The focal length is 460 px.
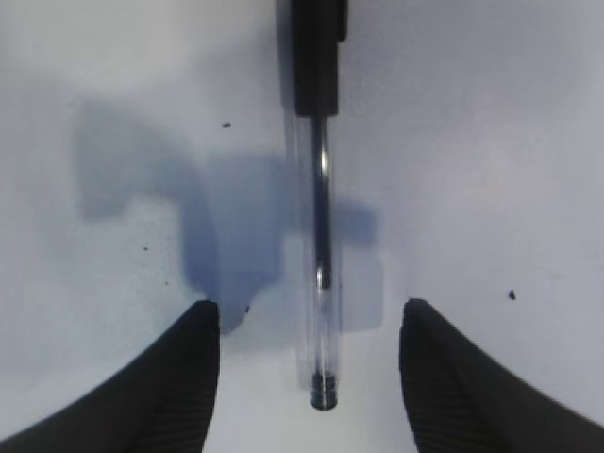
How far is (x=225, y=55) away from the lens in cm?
10.6

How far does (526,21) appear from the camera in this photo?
0.364ft

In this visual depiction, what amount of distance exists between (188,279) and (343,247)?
0.137 feet

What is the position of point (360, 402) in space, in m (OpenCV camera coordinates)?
(0.017, 0.057, 0.140)

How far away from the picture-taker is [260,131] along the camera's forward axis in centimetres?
11.2

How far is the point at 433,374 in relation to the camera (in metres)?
0.10

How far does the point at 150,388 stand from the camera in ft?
0.26

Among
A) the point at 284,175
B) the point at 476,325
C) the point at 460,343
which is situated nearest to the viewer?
the point at 460,343

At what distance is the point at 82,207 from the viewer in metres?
0.11

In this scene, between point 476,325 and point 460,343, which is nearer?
point 460,343

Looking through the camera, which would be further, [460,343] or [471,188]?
[471,188]

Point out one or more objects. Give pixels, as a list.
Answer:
- clear pen (320, 256)

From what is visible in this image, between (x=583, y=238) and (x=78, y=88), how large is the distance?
0.445 ft

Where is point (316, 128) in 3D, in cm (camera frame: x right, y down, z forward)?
(0.3, -2.0, 11.1)

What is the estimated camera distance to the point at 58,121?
106 mm

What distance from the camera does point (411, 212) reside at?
123 mm

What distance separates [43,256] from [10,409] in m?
0.05

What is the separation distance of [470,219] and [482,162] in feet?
0.05
